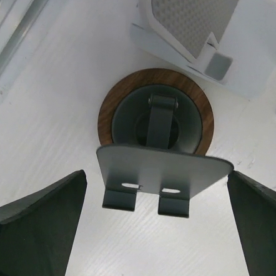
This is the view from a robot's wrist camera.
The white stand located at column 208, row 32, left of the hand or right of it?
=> right
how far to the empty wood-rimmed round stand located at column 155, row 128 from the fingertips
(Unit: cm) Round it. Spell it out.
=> four centimetres
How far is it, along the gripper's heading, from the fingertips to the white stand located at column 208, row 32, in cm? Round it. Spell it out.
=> three centimetres
